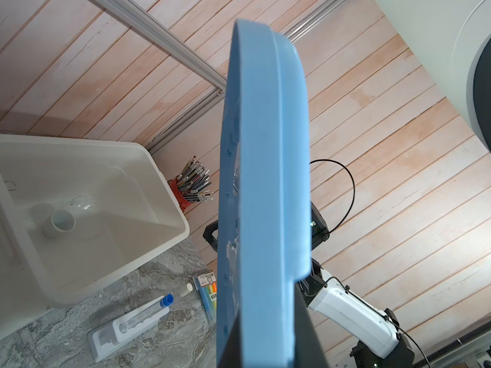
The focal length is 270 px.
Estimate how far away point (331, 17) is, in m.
0.919
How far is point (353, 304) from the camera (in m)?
0.504
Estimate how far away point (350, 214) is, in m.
0.886
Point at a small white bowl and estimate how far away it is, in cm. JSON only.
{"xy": [59, 224], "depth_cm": 51.6}
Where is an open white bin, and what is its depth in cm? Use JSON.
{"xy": [2, 271], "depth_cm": 30.1}
